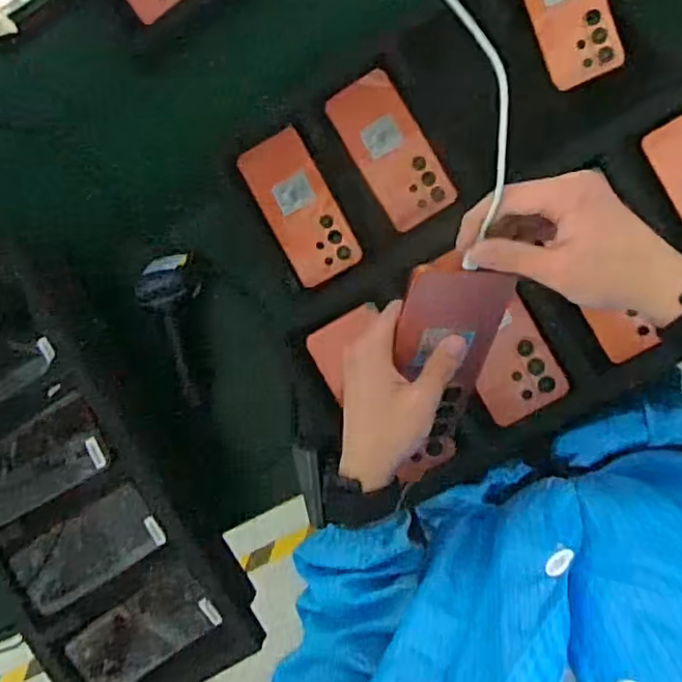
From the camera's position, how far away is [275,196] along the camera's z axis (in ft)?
2.517

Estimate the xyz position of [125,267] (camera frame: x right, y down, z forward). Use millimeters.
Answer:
(-245, -83, 756)

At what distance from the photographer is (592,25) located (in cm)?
71.6

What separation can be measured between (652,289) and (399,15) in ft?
1.597

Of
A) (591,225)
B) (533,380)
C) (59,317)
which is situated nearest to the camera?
(591,225)

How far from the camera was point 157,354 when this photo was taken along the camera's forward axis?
0.760 m

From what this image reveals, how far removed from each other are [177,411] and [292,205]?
271 mm

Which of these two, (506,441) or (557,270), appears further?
(506,441)

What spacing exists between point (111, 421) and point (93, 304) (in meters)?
0.132

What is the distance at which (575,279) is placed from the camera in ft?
1.390

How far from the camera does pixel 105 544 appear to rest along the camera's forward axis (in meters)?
0.722

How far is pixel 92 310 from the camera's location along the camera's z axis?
73.7 centimetres

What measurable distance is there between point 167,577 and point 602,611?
20.28 inches

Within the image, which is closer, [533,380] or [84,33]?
[533,380]

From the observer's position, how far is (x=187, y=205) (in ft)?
2.558

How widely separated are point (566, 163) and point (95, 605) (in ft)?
2.197

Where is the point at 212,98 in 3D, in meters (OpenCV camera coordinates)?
(-0.152, -0.287, 0.786)

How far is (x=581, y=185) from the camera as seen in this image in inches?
16.25

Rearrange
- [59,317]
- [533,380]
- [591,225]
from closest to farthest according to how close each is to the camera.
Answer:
[591,225]
[533,380]
[59,317]

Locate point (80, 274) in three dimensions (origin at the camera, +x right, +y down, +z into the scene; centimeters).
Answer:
(-28.9, -7.4, 73.5)

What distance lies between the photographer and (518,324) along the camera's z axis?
2.069 feet

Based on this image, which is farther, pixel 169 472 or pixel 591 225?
pixel 169 472

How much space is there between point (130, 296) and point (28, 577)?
0.324 meters
